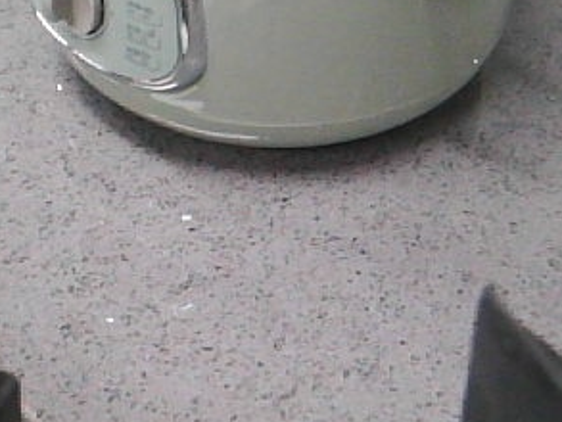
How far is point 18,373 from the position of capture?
372mm

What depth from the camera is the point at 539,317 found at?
0.405m

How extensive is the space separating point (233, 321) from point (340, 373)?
0.048 metres

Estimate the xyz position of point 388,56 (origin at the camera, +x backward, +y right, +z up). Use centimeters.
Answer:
(-40.2, 4.6, 6.6)

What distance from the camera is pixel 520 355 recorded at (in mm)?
104

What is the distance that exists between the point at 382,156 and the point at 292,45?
0.098 metres

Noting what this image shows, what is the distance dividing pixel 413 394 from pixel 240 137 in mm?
134

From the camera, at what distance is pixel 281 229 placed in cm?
42.8

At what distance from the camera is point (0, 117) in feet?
1.527

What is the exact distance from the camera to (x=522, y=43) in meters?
0.528

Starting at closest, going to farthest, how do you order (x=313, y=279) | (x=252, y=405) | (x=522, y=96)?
1. (x=252, y=405)
2. (x=313, y=279)
3. (x=522, y=96)

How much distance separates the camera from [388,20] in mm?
387

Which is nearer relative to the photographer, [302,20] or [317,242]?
[302,20]

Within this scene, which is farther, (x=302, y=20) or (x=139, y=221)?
(x=139, y=221)

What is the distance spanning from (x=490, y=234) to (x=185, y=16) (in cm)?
17.0

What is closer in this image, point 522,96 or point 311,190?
point 311,190

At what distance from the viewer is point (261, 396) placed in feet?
1.220

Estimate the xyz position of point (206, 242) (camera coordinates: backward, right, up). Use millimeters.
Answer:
(-420, -33, -14)

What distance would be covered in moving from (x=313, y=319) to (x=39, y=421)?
0.382 feet

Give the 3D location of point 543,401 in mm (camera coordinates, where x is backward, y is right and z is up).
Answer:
(-95, 25, -18)

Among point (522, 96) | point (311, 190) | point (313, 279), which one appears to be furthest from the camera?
point (522, 96)

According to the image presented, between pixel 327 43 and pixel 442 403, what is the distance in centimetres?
14.9

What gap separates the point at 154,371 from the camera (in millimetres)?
376
